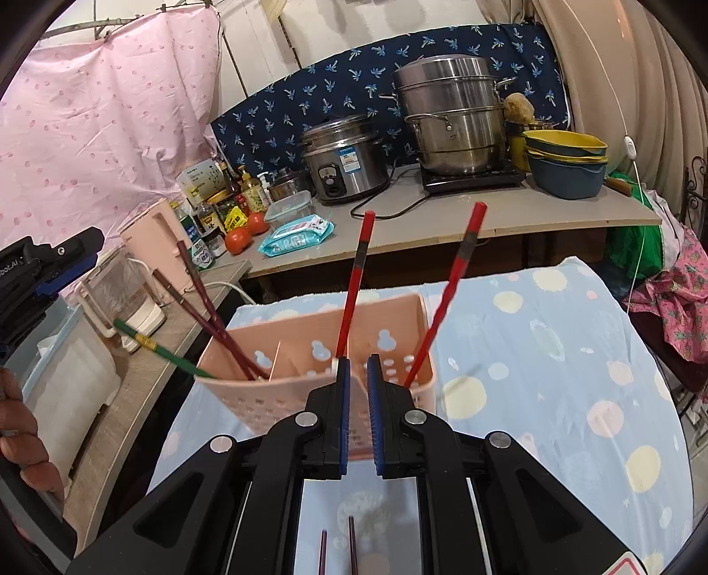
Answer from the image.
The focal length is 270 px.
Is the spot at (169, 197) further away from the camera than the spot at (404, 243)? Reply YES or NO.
YES
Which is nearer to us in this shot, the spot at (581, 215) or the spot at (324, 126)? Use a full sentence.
Looking at the spot at (581, 215) and the spot at (324, 126), the camera sits closer to the spot at (581, 215).
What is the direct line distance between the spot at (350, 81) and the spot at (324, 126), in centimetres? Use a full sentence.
The vector from the spot at (350, 81) to the spot at (324, 126) has a length of 31.0 cm.
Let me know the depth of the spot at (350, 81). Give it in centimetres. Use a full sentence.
Along the camera's viewing axis, the spot at (350, 81) is 77.3 cm out.
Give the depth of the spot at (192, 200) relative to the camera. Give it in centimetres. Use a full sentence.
The spot at (192, 200) is at a depth of 83.1 cm.
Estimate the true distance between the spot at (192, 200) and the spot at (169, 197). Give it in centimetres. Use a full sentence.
The distance of the spot at (192, 200) from the spot at (169, 197) is about 10.9 cm.
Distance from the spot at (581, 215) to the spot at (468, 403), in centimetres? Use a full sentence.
A string stretched from the spot at (468, 403) to the spot at (581, 215) would measure 49.5 cm.
